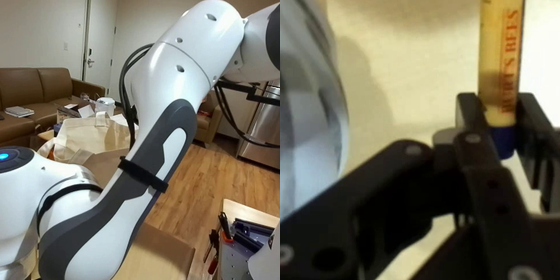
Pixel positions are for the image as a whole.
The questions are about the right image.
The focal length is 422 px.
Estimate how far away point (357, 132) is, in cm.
28.0
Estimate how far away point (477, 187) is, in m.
0.097
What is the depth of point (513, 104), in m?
0.159
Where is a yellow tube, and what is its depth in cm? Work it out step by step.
Position in the image: (500, 42)
Opposite edges: (478, 70), (519, 73)
Size in the image = √((519 - 478)² + (73 - 70)²) = 41 px
Actual size ≈ 1.5 cm
Distance from the camera = focal length · actual size / size in the image = 422 · 1.5 / 41 = 15.4 cm
